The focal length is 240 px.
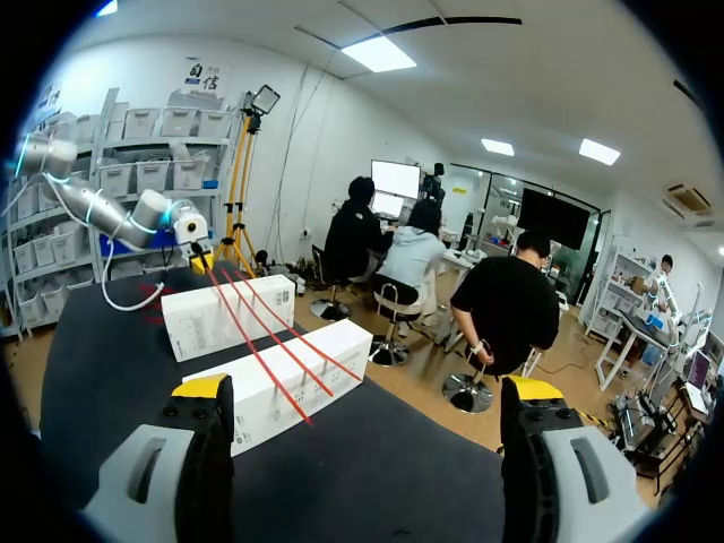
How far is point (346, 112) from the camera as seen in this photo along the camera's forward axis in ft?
9.038

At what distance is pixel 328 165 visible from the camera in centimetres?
293.6

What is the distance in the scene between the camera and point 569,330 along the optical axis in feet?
8.712

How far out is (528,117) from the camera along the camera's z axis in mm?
2036

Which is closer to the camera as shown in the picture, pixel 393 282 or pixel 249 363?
pixel 249 363

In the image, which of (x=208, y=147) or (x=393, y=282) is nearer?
(x=393, y=282)

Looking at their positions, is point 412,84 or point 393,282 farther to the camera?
point 412,84

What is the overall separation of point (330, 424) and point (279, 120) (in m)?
2.853

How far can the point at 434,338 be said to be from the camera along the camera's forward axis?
202.4 cm

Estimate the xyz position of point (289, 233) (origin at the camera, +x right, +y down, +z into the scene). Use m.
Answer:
(-1.002, -0.546, 2.881)

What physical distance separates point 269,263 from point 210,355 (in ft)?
8.655

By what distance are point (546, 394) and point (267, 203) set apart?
2.854 metres

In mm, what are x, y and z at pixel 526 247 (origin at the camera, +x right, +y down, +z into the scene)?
(775, -144, 976)

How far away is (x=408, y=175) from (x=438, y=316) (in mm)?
1494

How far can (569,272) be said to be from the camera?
3.842 metres

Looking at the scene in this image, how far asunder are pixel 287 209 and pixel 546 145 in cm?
402.7

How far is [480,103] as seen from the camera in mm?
2279

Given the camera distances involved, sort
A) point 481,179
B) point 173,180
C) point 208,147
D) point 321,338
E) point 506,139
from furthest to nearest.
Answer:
point 481,179, point 506,139, point 208,147, point 173,180, point 321,338

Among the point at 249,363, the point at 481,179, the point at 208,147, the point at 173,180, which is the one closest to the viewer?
the point at 249,363

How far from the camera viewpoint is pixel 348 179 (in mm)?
3313

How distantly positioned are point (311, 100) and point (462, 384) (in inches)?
130.44

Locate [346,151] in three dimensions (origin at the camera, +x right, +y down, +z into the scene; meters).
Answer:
(-0.303, -1.787, 3.057)

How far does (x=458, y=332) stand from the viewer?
2095 mm
